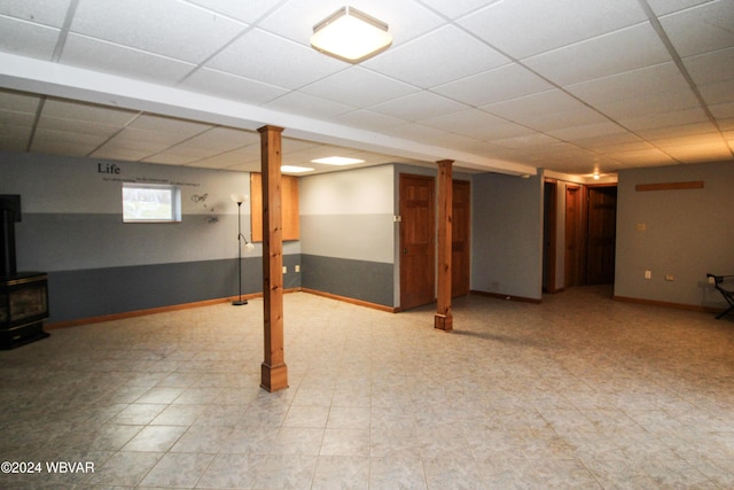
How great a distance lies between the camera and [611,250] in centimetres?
924

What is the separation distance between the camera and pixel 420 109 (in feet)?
10.5

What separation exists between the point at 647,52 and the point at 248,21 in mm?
2151

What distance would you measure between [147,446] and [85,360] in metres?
2.19

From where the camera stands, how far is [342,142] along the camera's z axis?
3.92 m

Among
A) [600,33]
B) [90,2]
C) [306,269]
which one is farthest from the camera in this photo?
[306,269]

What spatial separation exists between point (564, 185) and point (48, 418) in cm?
876

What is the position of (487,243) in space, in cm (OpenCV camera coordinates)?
(240, -2, 758)

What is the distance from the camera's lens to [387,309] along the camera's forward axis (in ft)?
20.4

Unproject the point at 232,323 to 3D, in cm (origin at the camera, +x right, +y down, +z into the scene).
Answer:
(-200, 116, 567)

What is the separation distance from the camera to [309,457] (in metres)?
2.50

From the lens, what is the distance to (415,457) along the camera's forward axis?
8.14 ft

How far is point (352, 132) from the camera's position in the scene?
387cm

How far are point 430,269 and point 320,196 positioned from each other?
2.55 metres

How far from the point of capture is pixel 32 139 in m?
4.25

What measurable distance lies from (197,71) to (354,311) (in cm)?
457

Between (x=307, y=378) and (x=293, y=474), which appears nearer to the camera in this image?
(x=293, y=474)

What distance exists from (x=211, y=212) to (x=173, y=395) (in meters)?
4.06

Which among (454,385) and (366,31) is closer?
(366,31)

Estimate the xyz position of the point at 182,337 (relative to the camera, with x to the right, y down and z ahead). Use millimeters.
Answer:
(-2395, 1209, 4973)

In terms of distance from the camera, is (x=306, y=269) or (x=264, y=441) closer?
(x=264, y=441)

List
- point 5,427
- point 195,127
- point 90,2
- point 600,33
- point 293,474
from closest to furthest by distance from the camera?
1. point 90,2
2. point 600,33
3. point 293,474
4. point 5,427
5. point 195,127

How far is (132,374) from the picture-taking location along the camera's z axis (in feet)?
12.5
